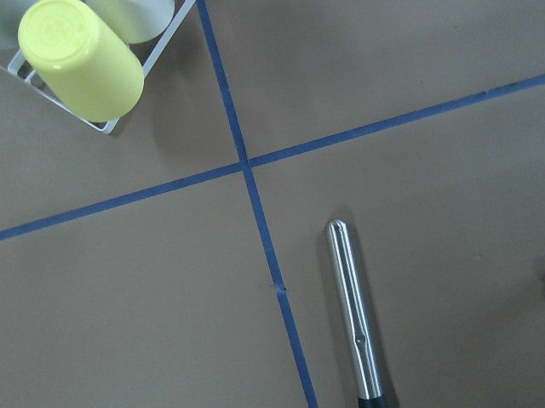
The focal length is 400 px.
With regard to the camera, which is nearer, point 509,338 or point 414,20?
point 509,338

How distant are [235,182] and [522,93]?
1.042 ft

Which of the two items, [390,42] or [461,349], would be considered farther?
[390,42]

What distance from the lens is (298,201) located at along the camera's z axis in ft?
1.372

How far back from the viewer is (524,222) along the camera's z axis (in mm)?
406

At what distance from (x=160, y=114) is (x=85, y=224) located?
0.144 metres

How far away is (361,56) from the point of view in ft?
1.401

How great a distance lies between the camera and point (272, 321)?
410 millimetres

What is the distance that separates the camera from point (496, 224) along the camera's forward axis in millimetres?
407

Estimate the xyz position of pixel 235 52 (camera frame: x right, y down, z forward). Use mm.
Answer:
(-41, -169, 433)

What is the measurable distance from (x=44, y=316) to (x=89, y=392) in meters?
0.093

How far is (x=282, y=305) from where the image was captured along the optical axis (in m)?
0.410

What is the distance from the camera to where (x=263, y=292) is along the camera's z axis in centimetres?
41.2

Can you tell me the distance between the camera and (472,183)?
0.412 meters

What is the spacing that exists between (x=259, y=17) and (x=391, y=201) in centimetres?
24.6

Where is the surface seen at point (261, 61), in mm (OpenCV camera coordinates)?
(-12, -158, 431)

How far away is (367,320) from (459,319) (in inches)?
3.78

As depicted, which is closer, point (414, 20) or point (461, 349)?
point (461, 349)

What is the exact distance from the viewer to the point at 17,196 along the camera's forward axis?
1.418ft

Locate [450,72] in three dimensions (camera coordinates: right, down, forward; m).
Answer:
(0.189, -0.143, 0.421)

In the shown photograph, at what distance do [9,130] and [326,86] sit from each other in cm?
35.3
